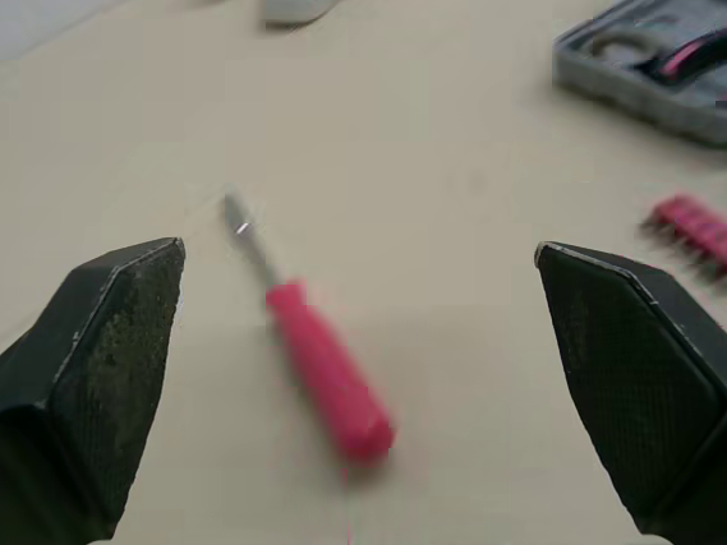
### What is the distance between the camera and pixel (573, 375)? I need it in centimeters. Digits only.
8.6

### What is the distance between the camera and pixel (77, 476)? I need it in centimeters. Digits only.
5.8

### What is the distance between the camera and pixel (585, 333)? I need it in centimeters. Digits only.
8.2

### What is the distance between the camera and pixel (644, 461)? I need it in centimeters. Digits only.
6.7

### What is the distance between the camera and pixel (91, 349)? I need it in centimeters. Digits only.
6.0

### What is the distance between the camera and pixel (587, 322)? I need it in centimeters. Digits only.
8.1

